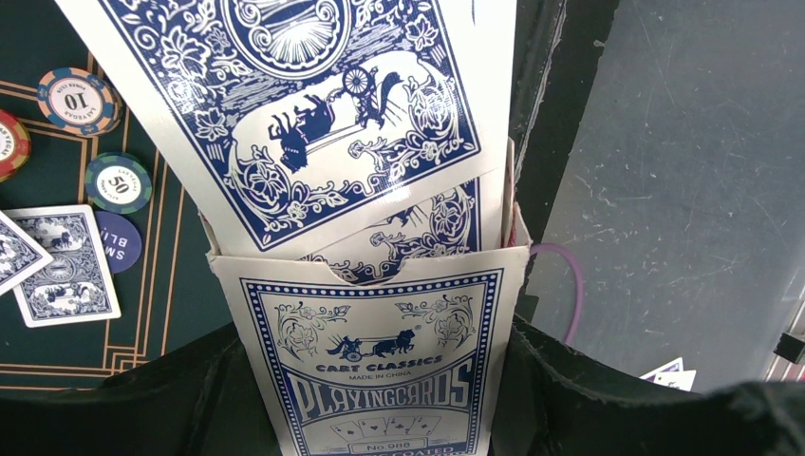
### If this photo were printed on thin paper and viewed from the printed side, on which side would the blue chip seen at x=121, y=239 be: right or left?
left

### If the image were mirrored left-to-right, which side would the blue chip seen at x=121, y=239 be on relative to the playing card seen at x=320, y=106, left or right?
right

